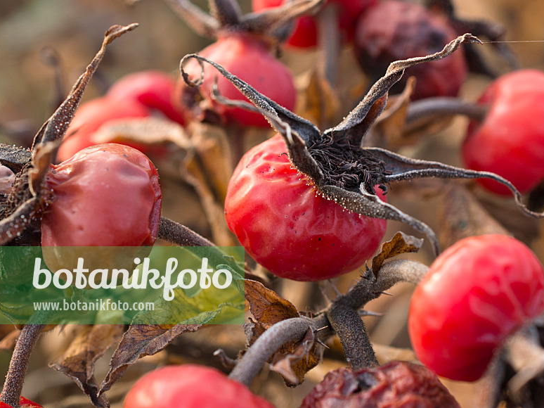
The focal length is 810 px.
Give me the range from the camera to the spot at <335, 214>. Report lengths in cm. 11.9 cm
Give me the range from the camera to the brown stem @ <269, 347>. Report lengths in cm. 10.9 cm
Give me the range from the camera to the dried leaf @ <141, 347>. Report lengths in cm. 11.7 cm
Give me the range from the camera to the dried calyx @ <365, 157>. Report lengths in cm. 12.1 cm
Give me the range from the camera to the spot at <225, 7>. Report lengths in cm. 15.2 cm
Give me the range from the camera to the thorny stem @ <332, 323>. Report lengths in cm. 12.2 cm
